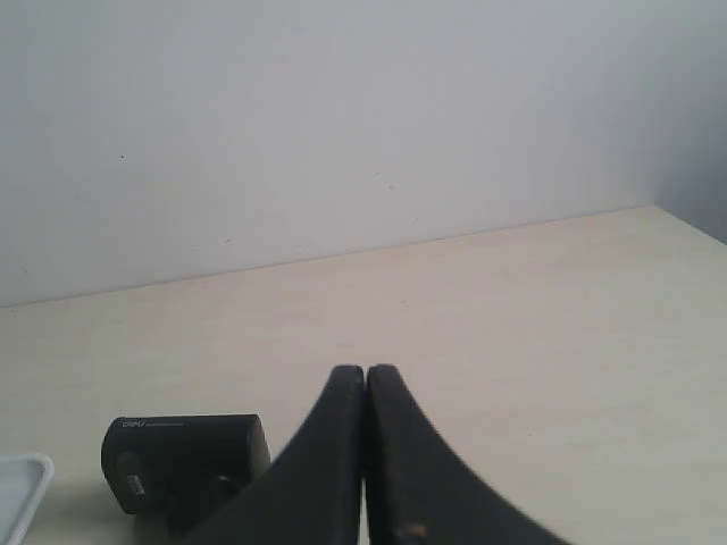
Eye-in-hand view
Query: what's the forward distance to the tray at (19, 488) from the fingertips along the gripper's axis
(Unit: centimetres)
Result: about 22.5 centimetres
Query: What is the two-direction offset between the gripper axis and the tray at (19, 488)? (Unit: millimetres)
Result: left: 247 millimetres / down: 231 millimetres
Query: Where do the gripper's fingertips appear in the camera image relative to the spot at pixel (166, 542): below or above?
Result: above
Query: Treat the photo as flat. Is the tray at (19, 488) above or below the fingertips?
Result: below
